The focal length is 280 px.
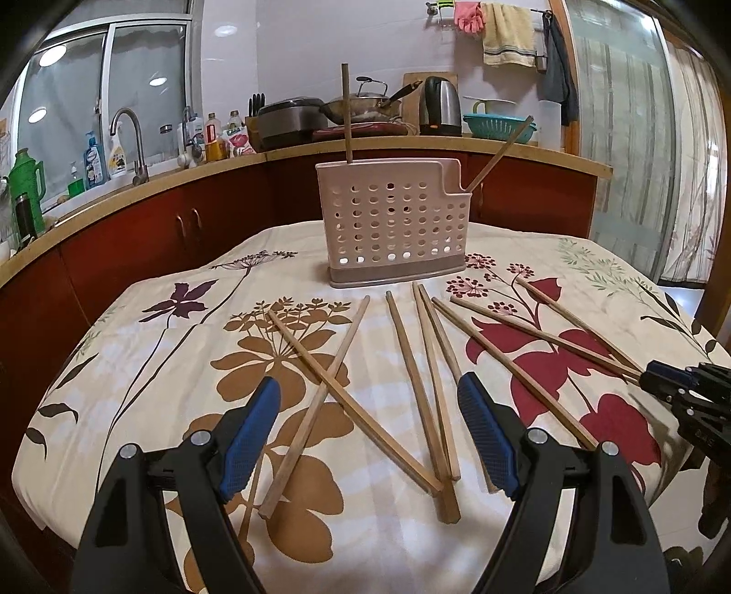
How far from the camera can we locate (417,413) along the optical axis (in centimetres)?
18.5

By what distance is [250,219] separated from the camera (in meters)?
0.919

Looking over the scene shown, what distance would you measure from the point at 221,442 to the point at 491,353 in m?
0.217

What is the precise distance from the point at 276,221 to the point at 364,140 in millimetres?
497

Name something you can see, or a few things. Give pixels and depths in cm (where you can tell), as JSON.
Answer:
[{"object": "yellow towel", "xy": [507, 34]}, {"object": "wok", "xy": [365, 107], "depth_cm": 85.0}, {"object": "counter", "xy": [525, 152], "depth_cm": 55.4}, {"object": "faucet", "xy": [140, 169]}, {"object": "teal colander", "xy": [498, 125], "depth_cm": 75.5}, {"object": "steel kettle", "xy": [440, 107], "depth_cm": 70.6}]

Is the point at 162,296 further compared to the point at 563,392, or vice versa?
the point at 162,296

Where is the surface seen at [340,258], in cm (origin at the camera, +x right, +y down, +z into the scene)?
(-3.2, -5.7, 32.3)

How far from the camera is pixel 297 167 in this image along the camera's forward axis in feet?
2.889

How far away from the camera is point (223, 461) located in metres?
0.064

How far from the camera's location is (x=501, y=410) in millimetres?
85

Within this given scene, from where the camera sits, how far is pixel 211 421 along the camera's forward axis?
0.178 meters

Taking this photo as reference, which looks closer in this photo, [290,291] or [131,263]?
[290,291]

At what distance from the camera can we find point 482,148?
0.601 meters

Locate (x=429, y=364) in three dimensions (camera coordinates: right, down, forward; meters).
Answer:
(0.051, 0.047, 0.222)

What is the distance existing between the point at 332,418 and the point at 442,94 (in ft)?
3.095

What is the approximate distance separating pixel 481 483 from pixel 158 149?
168.2 cm

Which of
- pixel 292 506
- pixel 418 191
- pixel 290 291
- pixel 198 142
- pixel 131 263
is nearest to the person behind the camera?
pixel 292 506

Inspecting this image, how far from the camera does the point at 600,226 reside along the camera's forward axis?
1122 mm
